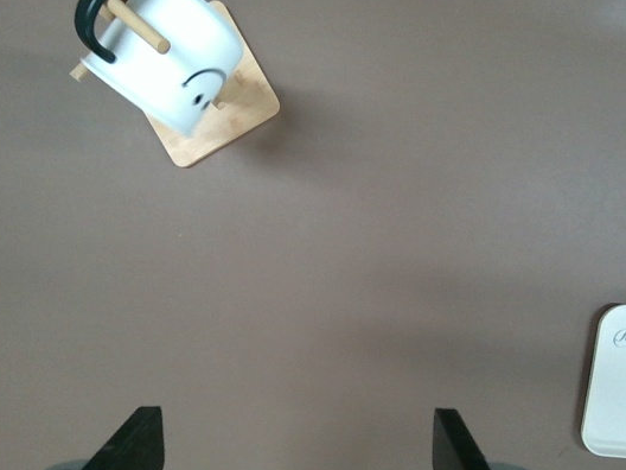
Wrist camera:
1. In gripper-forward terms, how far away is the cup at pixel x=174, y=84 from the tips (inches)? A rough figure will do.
7 inches more.
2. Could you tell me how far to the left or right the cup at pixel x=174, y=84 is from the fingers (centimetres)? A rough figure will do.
Looks like 10 centimetres to the left.
